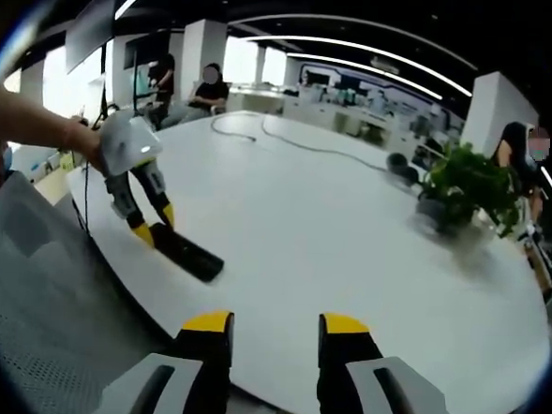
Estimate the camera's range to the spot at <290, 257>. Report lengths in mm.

299 millimetres.

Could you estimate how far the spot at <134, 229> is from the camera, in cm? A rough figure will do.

23 centimetres.

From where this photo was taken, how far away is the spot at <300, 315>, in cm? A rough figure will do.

22 centimetres.

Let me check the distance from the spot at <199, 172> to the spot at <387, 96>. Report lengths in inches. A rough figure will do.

246 inches.

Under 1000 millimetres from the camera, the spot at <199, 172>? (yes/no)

Yes.

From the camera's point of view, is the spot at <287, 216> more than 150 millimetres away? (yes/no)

Yes.

